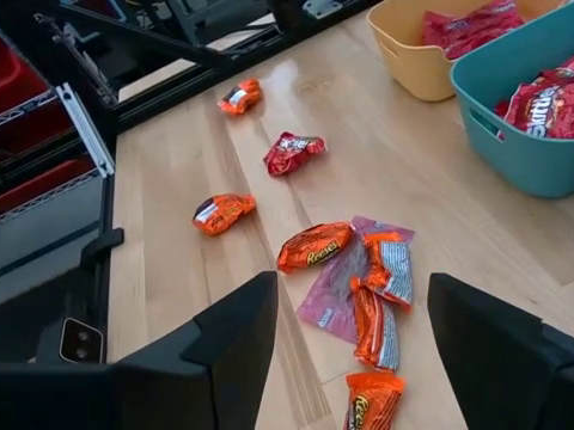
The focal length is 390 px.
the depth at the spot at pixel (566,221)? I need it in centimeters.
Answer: 28.9 cm
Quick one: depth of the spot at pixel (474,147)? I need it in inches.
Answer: 14.2 in
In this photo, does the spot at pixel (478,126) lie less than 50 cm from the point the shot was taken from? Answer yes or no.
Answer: yes
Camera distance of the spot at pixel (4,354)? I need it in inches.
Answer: 71.0 in
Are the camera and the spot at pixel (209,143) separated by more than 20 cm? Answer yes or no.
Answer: yes
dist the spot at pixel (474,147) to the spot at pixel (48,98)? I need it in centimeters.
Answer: 158.8 cm
